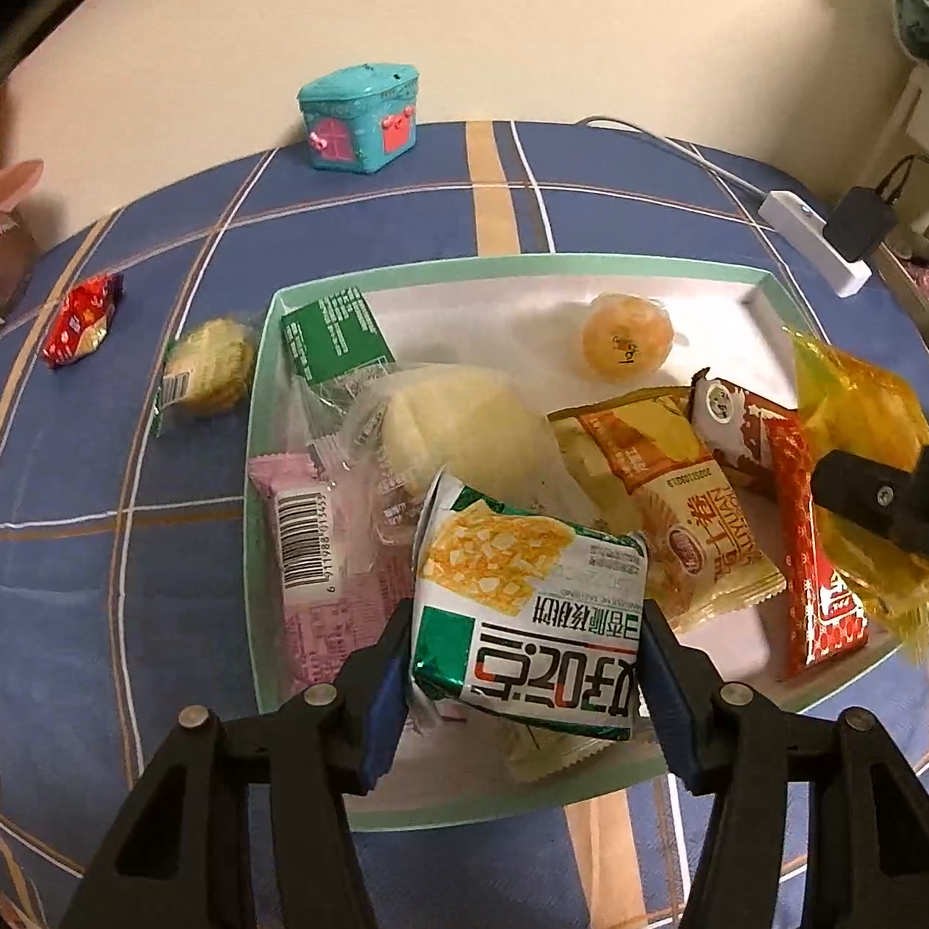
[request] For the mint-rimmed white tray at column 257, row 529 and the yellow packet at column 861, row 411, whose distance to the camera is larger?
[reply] the mint-rimmed white tray
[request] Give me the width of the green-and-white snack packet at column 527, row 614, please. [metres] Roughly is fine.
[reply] approximately 0.05 m
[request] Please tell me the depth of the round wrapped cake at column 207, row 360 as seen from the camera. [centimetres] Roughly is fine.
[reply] approximately 17 cm
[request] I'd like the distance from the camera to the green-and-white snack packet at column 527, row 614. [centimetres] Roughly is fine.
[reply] approximately 10 cm
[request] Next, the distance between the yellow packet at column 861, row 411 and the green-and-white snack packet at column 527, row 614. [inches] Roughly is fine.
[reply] approximately 5 in
